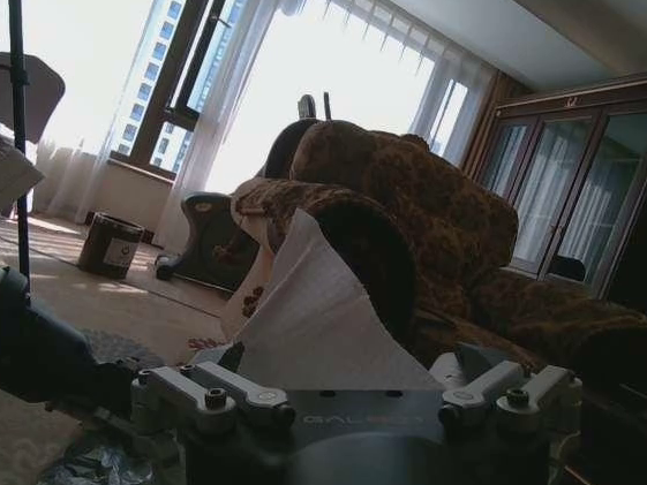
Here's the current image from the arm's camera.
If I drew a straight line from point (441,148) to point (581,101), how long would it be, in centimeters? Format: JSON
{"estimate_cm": 108}
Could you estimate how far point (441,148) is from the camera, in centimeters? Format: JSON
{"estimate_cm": 370}
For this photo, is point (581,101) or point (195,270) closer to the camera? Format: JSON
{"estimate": "point (195,270)"}
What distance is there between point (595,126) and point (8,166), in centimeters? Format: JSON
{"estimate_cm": 318}
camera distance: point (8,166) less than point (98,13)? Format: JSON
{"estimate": true}
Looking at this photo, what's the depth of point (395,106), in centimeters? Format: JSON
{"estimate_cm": 355}
